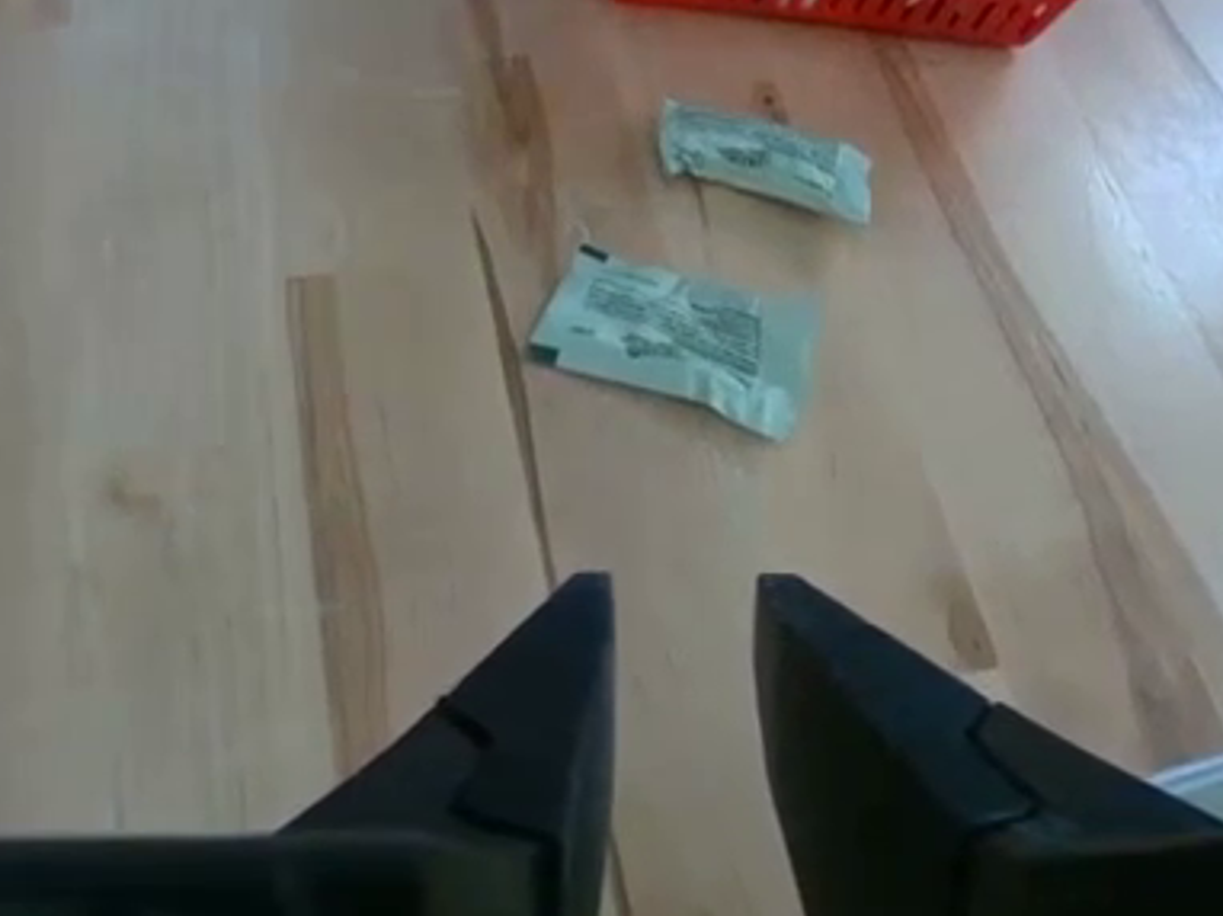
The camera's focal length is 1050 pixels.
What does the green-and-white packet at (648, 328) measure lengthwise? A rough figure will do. ~6 centimetres
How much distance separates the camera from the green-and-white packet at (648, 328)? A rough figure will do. ~23 centimetres
